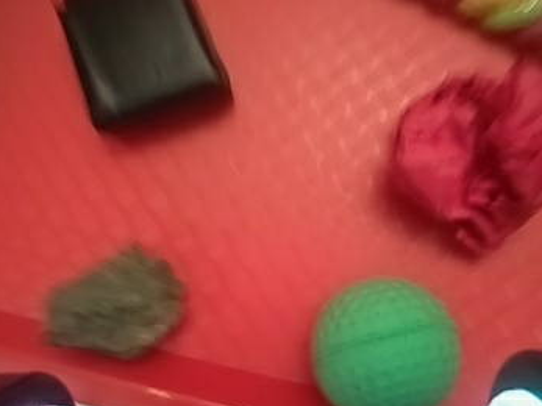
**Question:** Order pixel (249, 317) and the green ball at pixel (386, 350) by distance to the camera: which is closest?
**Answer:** the green ball at pixel (386, 350)

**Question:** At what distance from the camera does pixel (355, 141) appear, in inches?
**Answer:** 6.7 in

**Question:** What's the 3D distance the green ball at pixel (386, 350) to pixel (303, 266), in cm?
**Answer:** 4.0 cm

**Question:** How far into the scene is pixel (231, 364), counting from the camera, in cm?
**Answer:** 16.6 cm

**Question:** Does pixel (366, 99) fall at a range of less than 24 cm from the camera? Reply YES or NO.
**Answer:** YES

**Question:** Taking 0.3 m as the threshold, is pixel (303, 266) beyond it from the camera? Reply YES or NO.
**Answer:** NO

